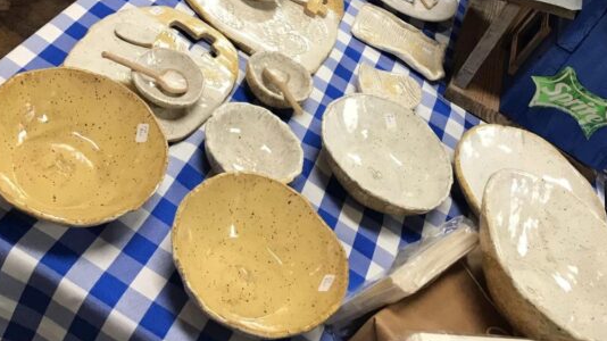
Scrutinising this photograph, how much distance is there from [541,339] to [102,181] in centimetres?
76

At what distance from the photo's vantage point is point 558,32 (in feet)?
4.43

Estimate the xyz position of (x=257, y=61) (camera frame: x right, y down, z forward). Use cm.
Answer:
(-10, -24, 126)

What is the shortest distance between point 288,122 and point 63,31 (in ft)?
1.64

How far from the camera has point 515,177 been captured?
1.00 metres

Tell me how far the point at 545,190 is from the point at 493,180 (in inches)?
5.3

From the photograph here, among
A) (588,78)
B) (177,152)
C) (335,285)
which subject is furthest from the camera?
(588,78)

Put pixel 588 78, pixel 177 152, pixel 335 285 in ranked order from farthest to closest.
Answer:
pixel 588 78 > pixel 177 152 > pixel 335 285

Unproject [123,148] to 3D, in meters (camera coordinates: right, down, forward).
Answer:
(-0.32, -0.04, 0.99)

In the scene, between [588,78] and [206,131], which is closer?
[206,131]

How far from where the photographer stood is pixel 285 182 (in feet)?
3.58

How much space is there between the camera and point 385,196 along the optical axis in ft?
3.78

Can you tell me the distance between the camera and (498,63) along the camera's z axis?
162cm

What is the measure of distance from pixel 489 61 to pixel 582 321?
903 mm

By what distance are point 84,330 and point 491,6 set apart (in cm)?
155

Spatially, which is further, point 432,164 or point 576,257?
point 432,164

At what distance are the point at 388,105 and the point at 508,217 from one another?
17.6 inches

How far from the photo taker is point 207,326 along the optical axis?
886 millimetres

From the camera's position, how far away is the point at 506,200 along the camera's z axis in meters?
0.98

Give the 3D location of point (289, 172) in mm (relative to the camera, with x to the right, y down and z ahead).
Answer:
(-28, 3, 1122)

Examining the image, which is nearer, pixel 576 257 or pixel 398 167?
pixel 576 257

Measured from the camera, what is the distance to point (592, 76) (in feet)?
4.39

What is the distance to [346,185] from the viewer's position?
1.14 m
